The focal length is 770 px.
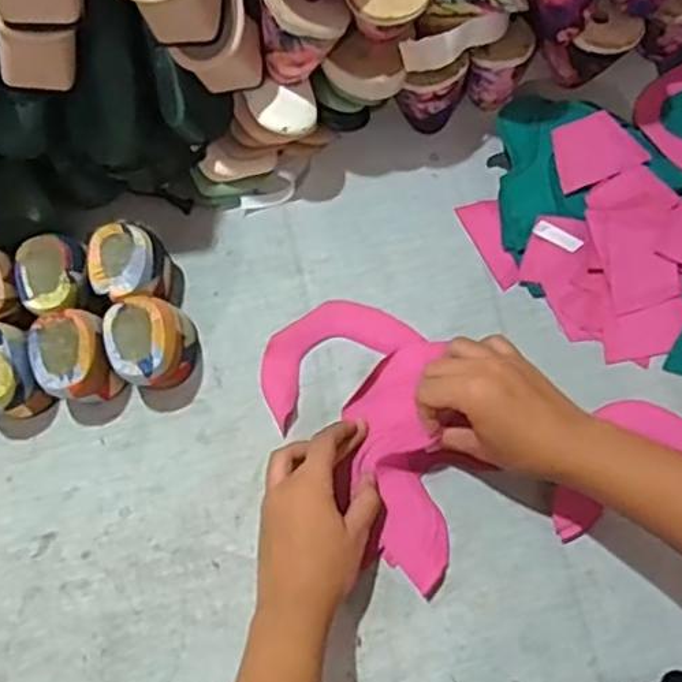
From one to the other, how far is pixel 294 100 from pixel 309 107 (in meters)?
0.012

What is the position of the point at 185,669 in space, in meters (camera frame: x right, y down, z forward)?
(-0.100, 0.213, 0.530)

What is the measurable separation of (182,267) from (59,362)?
13.2 centimetres

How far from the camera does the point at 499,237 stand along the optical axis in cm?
61.3

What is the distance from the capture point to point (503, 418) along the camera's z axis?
473 millimetres

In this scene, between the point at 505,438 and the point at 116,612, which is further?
the point at 116,612

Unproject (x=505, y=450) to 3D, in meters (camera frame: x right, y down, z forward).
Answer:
(0.102, 0.067, 0.475)

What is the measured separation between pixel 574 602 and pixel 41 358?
1.308 ft

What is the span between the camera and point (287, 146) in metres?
0.643

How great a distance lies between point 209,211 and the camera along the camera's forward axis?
648mm

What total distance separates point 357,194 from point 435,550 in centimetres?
29.0

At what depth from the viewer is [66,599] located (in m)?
0.553

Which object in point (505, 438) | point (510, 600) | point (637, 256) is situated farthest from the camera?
point (637, 256)

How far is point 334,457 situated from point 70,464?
0.206 m

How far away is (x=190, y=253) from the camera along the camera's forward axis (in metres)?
0.640

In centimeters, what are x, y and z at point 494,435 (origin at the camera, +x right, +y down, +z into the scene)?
(9.6, 5.8, 47.8)

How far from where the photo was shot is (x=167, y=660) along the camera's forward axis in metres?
0.533

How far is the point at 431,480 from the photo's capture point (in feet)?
1.837

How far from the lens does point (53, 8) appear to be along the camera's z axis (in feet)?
1.490

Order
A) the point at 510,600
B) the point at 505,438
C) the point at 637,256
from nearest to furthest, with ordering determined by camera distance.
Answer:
the point at 505,438, the point at 510,600, the point at 637,256

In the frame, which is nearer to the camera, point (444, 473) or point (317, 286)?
point (444, 473)

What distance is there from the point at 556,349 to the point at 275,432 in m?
0.224
